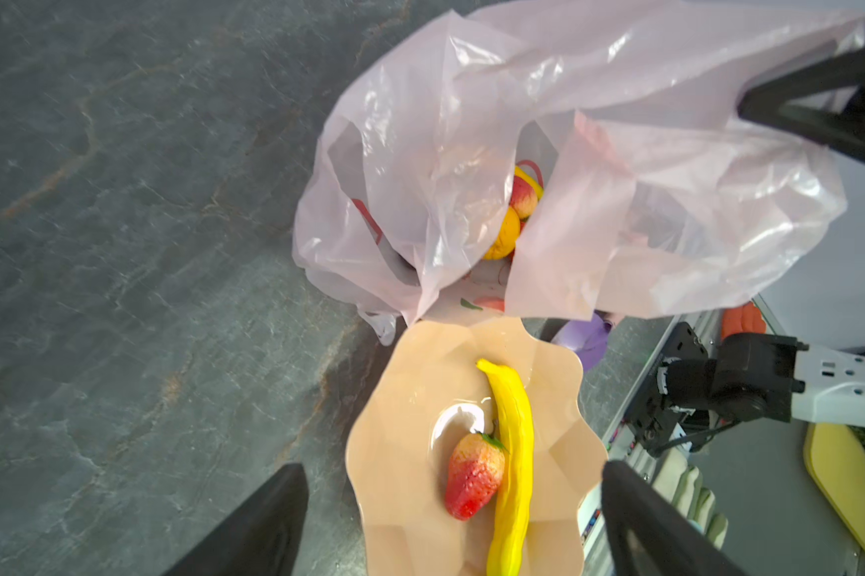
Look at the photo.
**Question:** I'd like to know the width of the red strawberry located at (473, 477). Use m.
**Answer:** Just about 0.049 metres.

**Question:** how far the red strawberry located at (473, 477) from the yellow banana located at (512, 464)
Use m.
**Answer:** About 0.038 metres, straight-line.

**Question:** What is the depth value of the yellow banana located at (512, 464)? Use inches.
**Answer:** Around 11.9 inches.

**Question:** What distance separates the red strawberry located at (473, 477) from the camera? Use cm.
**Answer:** Somewhere near 29.1 centimetres.

